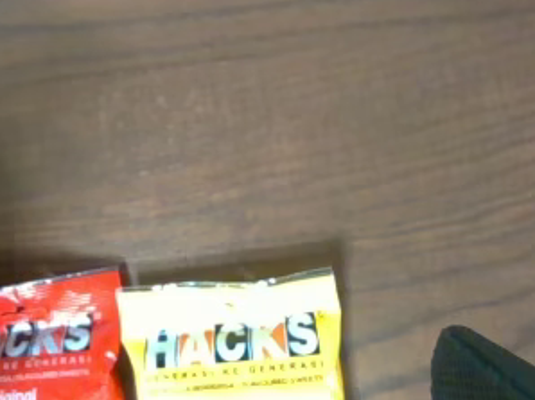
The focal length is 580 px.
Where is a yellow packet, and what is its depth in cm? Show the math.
Pixel: (232, 343)
Opposite edges: (138, 395), (340, 377)
Apparent size = √((340 − 138)² + (395 − 377)²) = 203 px
Actual size ≈ 10.1 cm
Distance = focal length × actual size ÷ apparent size = 580 × 10.1 ÷ 203 = 28.9 cm
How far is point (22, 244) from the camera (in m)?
0.347
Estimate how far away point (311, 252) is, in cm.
30.3
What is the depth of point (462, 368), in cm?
8.1
